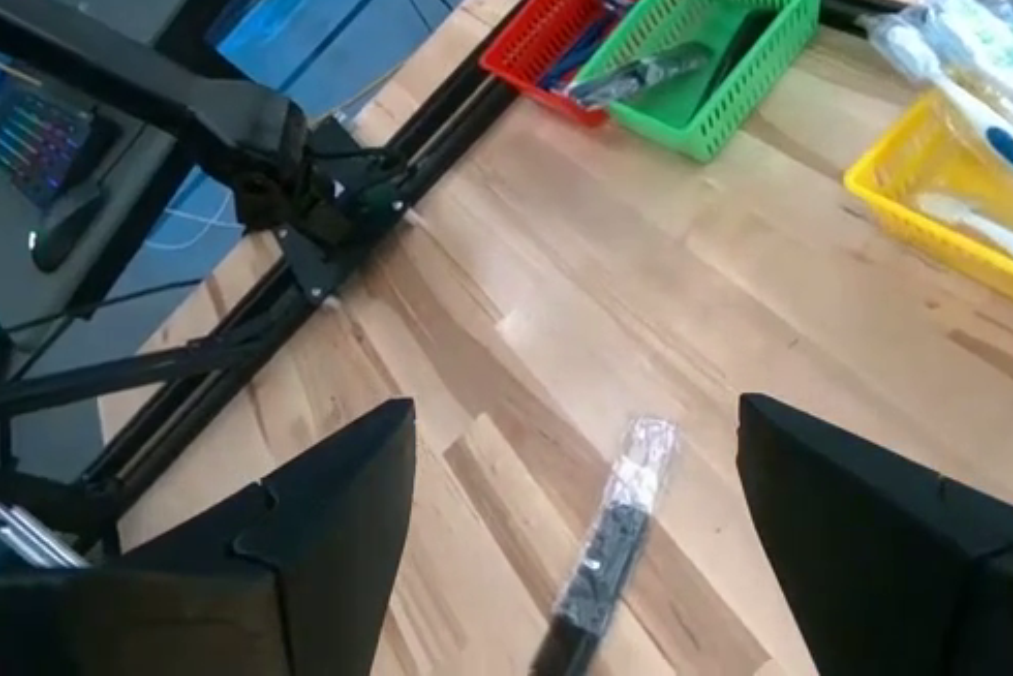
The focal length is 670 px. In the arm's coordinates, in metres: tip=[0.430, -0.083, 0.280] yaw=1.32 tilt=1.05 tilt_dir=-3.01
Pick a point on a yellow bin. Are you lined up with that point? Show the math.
Yellow bin: pixel (916, 158)
Where the gripper would land if lowered vertically: (879, 623)
Error right in the picture ≈ 0.083 m
Error up in the picture ≈ 0.219 m
Picture right, in the arm's axes = (cos(yaw), sin(yaw)) = (cos(1.32), sin(1.32)) = (0.248, 0.969)
Picture up, in the arm's axes = (-sin(yaw), cos(yaw)) = (-0.969, 0.248)
Move = error right · picture right + error up · picture up = 0.083 · (0.248, 0.969) + 0.219 · (-0.969, 0.248) = (-0.192, 0.135) m
Goal = tip + move = (0.430, -0.083) + (-0.192, 0.135) = (0.238, 0.052) m
Distance to move = √((-0.192)² + 0.135²) = 0.235 m
Lined up (within 0.02 m)? 0.235 ≥ 0.02, so no
